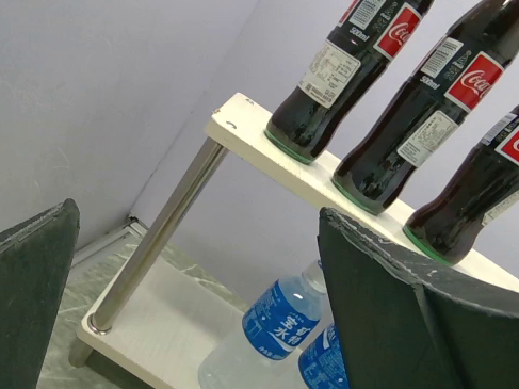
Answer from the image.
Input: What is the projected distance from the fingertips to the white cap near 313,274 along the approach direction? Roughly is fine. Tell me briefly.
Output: 11 centimeters or so.
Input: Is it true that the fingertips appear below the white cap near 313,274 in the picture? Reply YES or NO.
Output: NO.
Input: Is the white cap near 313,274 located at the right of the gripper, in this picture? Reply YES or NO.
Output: YES
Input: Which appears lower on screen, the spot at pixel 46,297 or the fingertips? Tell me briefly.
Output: The spot at pixel 46,297 is lower in the picture.
